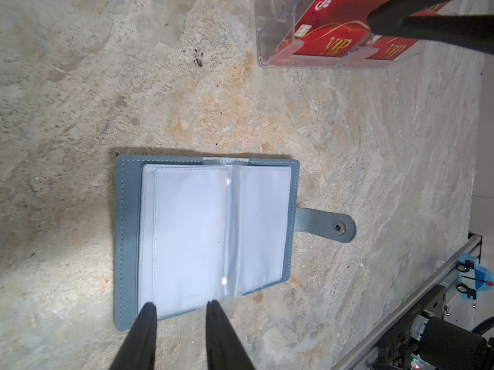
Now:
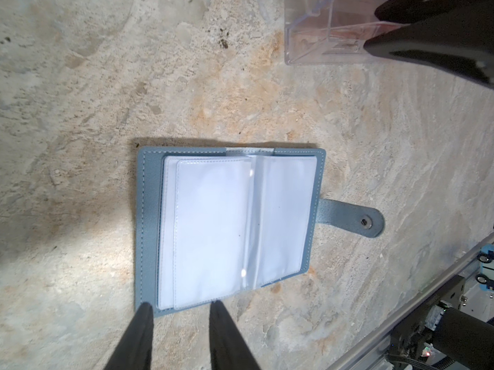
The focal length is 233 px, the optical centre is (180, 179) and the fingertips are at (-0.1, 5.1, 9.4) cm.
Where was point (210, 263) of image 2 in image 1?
[190, 270]
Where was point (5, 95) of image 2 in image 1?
out of view
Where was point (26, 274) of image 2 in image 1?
[2, 282]
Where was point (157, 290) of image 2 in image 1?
[137, 298]
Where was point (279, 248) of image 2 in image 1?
[258, 256]
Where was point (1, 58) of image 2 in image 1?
out of view
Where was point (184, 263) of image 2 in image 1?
[164, 270]
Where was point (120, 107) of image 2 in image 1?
[100, 118]
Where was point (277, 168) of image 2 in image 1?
[254, 177]
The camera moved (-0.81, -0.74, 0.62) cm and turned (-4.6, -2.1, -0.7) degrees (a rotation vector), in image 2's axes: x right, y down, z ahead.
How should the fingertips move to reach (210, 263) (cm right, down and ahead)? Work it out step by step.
Same point in image 1: (190, 270)
Lens distortion: small
Without the rotation = (190, 270) rotated by (4.6, 2.1, 0.7) degrees = (197, 249)
Disparity in y = 249 − 263 = -14 px
Pixels from centre = 249 − 179 = 70 px
Depth = (focal length × move down − pixels from centre × move ahead) ÷ disparity = (233 × (-0.74) − 70 × 0.62) ÷ (-14) = (-172.42 − 43.4) ÷ (-14) = -215.82 ÷ (-14) = 15.4 cm
Right of the camera ≈ 2.0 cm
Down from the camera ≈ 5.2 cm
Offset = (right, down, depth) − fingertips = (2.0, 5.2, 15.4) − (-0.1, 5.1, 9.4) = (2.1, 0.1, 6.0) cm
Between the fingers? no
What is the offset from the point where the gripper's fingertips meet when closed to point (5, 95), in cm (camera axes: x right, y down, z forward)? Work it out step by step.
Same point in image 1: out of view, so can't triangulate
Depth ≈ 10.5 cm
Right of the camera ≈ -7.8 cm
Down from the camera ≈ -3.6 cm
Offset = (right, down, depth) − fingertips = (-7.8, -3.6, 10.5) − (-0.1, 5.1, 9.4) = (-7.7, -8.7, 1.1) cm
Between the fingers? no
